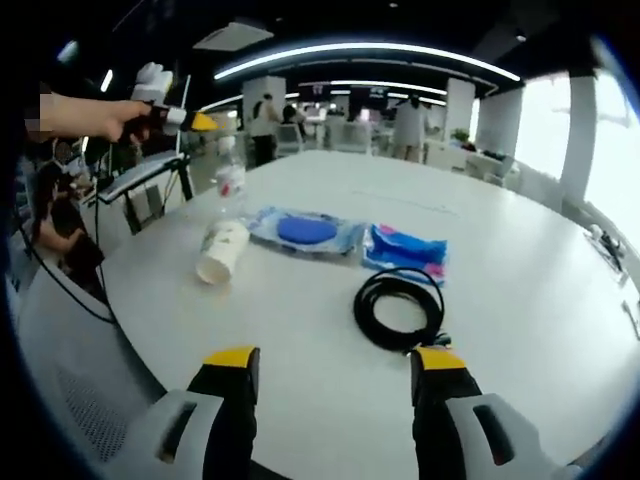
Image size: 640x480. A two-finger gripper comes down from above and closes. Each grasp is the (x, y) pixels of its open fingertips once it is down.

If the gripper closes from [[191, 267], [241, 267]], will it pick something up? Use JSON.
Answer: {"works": true}

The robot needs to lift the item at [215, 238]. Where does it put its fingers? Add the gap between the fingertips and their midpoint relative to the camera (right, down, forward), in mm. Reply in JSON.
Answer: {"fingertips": [[199, 249], [244, 254]], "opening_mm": 83, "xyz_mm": [-157, 4, 272]}

